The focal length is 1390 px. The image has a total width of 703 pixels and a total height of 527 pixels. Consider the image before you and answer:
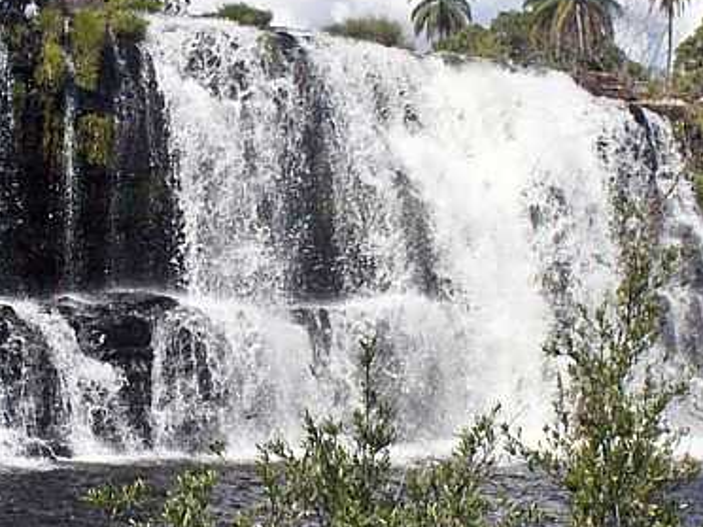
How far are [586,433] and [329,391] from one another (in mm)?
17180

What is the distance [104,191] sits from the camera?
2446 cm

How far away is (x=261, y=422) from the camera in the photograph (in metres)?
22.1

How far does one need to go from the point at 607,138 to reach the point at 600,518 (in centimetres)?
2452

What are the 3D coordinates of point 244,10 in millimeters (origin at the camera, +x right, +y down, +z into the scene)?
(-2178, -5159, 28435)

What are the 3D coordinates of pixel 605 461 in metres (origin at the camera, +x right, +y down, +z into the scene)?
(1.00, 0.78, 5.46)

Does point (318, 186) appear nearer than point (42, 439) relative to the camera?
No

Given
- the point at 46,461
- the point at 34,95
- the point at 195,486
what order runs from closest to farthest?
the point at 195,486, the point at 46,461, the point at 34,95

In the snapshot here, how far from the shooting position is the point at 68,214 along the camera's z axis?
2410 centimetres

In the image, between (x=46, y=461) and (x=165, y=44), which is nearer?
(x=46, y=461)

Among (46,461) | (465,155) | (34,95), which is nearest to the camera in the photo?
(46,461)

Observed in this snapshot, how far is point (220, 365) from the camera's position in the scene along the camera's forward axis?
22.0 meters

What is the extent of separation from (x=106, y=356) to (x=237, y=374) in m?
2.16

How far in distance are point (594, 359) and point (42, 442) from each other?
1514cm

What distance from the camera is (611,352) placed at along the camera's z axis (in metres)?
5.79

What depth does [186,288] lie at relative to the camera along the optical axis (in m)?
24.9

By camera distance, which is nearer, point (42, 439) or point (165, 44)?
point (42, 439)

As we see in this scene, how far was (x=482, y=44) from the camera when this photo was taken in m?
53.9

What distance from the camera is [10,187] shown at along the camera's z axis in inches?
928

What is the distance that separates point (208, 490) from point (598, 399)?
1.61 meters

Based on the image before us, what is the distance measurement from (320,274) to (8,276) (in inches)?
230

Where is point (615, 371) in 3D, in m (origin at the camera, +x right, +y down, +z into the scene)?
(1.08, 0.44, 5.66)

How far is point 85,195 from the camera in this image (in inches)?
957
